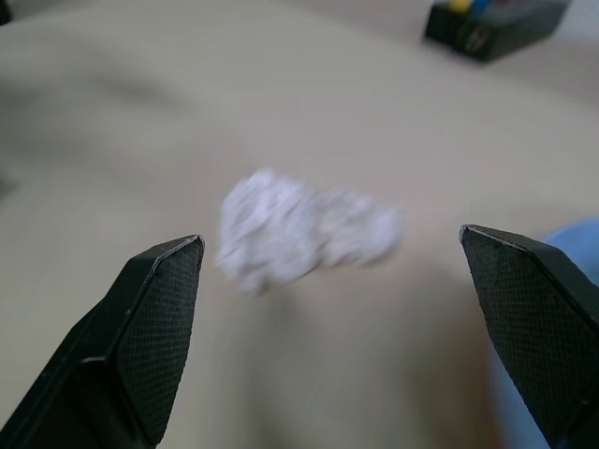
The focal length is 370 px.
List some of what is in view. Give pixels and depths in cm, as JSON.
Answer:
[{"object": "crumpled paper ball", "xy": [299, 229], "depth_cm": 17.5}]

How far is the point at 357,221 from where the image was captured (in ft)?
0.627

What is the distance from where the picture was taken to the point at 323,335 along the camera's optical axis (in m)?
0.148

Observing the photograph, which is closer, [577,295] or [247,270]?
[577,295]

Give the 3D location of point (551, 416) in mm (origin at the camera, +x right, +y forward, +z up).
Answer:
(45, 65, -34)

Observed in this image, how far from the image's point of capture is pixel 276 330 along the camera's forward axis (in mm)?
147

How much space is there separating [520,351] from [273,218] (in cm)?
12.1

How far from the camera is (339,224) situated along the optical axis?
189 millimetres

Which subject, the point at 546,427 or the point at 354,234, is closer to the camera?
the point at 546,427

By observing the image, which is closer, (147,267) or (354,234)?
(147,267)

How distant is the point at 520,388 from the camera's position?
0.243ft

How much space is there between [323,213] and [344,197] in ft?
0.062

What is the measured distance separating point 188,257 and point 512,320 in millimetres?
74

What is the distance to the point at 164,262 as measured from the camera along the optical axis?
0.245 ft

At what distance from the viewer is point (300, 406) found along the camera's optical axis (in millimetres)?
123

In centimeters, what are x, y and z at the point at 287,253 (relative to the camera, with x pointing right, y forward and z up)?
(-0.4, 16.7, -1.4)

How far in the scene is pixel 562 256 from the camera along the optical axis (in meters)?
0.072
